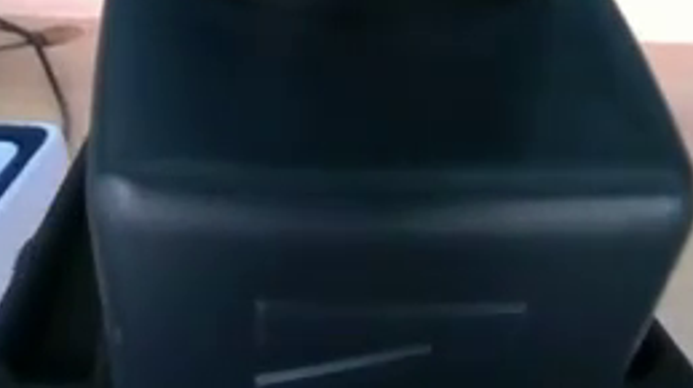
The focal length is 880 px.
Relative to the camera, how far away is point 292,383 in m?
0.062

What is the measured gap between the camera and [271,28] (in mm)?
62

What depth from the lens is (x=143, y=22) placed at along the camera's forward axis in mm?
62

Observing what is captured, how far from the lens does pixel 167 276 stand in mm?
56

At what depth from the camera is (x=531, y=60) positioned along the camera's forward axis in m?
0.062

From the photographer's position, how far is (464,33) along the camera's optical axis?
0.064 metres

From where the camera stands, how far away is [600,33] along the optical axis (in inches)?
2.59

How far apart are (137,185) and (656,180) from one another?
32 mm

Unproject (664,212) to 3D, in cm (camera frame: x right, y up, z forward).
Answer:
(1.9, -0.1, 5.6)

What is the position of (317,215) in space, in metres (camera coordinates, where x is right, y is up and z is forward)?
(-0.002, -0.001, 0.054)

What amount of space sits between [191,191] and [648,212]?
0.028m

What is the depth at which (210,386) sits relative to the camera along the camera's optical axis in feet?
0.203

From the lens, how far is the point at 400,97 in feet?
0.192

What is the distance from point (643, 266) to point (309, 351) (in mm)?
22

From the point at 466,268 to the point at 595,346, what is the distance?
0.041 ft

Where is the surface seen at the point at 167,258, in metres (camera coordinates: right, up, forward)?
(-0.012, -0.004, 0.055)
